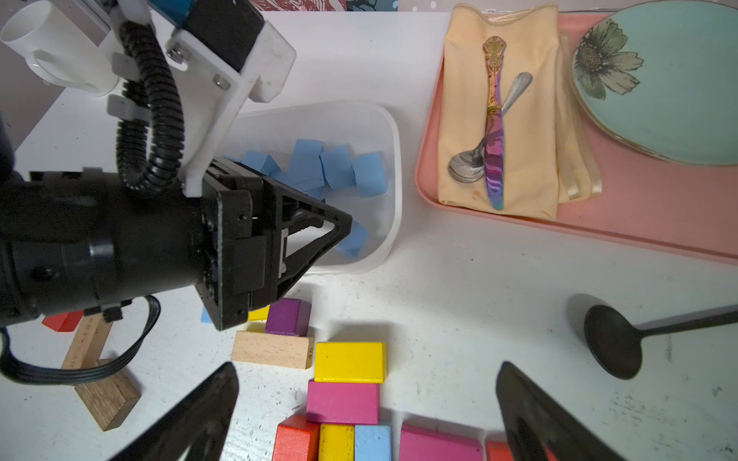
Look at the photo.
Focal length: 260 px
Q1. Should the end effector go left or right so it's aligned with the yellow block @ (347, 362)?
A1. left

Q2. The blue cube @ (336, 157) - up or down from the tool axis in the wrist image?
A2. up

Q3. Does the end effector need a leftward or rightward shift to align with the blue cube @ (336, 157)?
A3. left

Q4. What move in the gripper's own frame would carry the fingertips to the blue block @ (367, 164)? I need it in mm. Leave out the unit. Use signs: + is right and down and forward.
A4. -1, -23, 207

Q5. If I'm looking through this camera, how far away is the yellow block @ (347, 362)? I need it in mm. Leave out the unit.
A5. 212

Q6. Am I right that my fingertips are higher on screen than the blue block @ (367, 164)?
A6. no

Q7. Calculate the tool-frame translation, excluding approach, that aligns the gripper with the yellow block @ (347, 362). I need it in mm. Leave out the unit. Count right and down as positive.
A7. -17, 98

